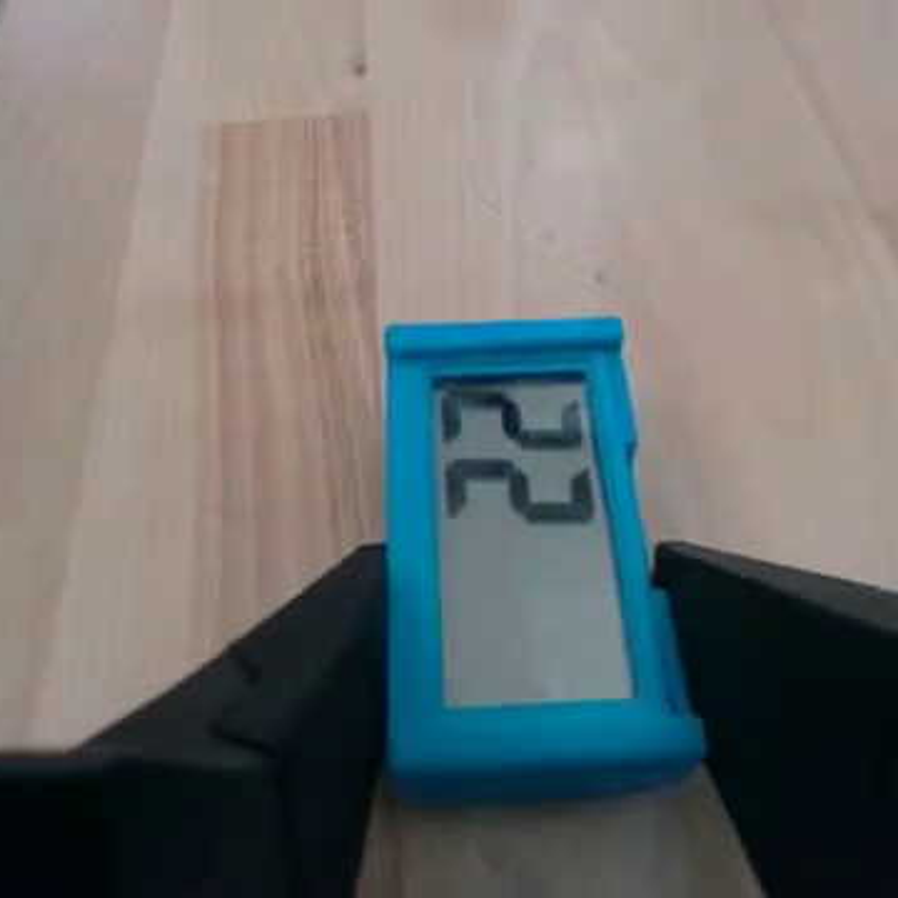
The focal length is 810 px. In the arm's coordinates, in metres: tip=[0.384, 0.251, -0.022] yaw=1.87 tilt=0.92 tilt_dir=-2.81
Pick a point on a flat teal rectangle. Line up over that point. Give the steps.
Flat teal rectangle: at (520, 550)
Going straight down, the gripper lands at: (536, 584)
Gap right in the picture ≈ -0.002 m
Gap up in the picture ≈ 0.000 m
Picture right, in the arm's axes = (cos(yaw), sin(yaw)) = (cos(1.87), sin(1.87)) = (-0.295, 0.956)
Picture up, in the arm's axes = (-sin(yaw), cos(yaw)) = (-0.956, -0.295)
Move = gap right · picture right + gap up · picture up = -0.002 · (-0.295, 0.956) + 0.000 · (-0.956, -0.295) = (0.001, -0.002) m
Goal = tip + move = (0.384, 0.251) + (0.001, -0.002) = (0.385, 0.249) m
Distance to move = √(0.001² + (-0.002)²) = 0.002 m
Lined up already (within 0.02 m)? 0.002 < 0.02, so yes
